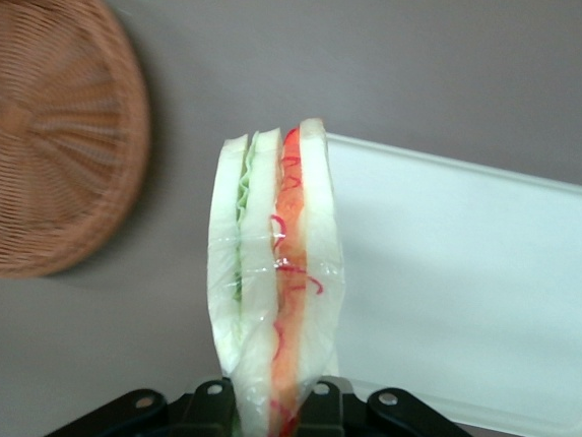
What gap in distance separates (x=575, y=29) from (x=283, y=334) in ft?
1.32

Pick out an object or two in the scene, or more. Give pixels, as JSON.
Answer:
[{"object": "clear-wrapped sandwich", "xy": [275, 289]}]

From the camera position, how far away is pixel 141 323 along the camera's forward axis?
43.1 centimetres

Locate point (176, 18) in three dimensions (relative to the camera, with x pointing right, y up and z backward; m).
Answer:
(-0.109, 0.190, -0.384)

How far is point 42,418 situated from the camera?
0.46 metres

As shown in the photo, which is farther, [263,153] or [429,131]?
[429,131]

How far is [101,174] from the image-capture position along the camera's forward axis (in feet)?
1.29

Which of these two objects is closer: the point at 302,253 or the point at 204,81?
the point at 302,253

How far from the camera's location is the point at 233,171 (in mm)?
164

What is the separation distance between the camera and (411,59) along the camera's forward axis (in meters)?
0.37

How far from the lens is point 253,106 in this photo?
389mm

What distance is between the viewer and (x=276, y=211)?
0.15m

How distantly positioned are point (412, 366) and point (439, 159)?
0.22m

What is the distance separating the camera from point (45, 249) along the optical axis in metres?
0.39

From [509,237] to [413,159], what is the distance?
12.4 cm

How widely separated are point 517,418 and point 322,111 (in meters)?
0.38

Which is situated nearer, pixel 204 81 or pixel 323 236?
pixel 323 236

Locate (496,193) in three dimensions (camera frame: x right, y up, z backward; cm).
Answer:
(20.0, 2.4, -37.7)
